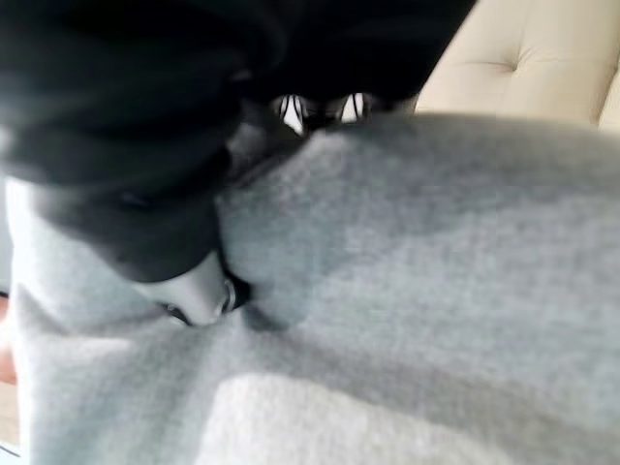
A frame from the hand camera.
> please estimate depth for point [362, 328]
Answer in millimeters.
70 mm
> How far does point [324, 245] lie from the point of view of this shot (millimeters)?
70 mm
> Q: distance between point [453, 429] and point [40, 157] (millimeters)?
87 mm
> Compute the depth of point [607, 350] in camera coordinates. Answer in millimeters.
51 mm
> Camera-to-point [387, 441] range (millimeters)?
61 mm
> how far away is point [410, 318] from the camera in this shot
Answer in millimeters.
65 mm
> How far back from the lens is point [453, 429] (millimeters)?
59 mm
